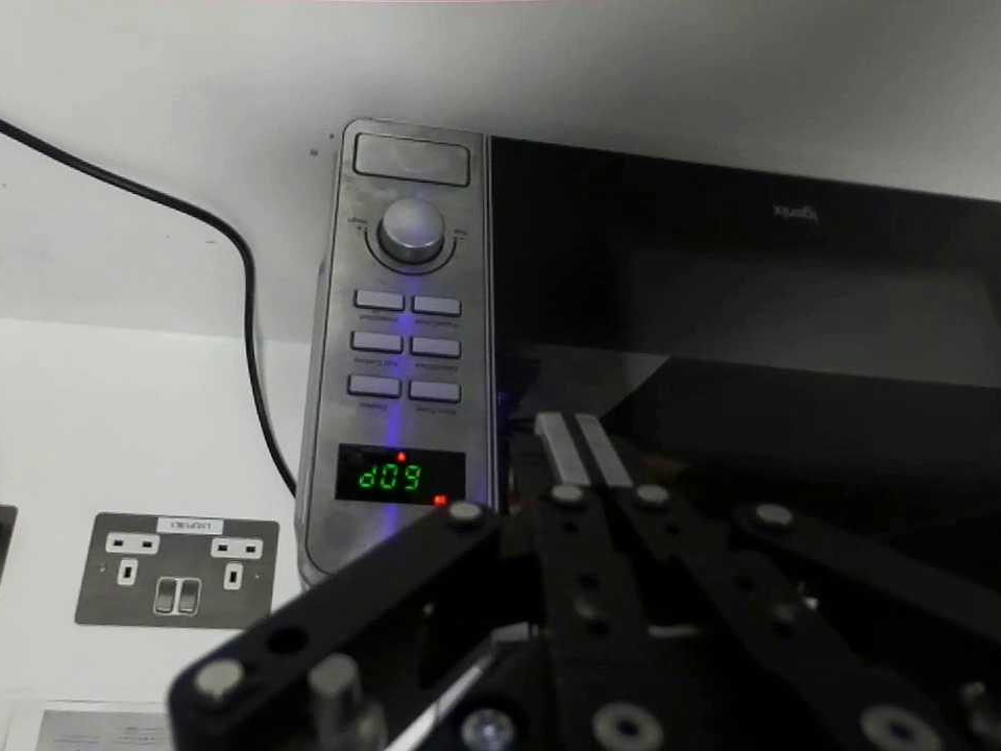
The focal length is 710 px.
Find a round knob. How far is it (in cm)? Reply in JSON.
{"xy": [413, 220], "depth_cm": 33.9}
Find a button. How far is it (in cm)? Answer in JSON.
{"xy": [362, 384], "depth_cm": 31.2}
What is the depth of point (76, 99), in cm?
38.9
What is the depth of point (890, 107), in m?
0.38
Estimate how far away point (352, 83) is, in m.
0.38
